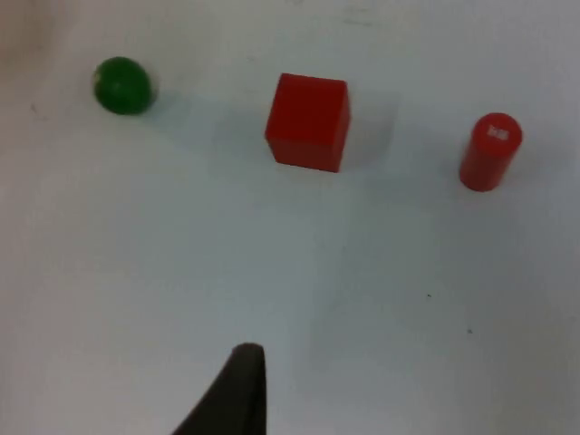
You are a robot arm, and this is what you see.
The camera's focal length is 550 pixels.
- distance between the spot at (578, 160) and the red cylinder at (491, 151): 4 inches
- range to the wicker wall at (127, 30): not in this picture
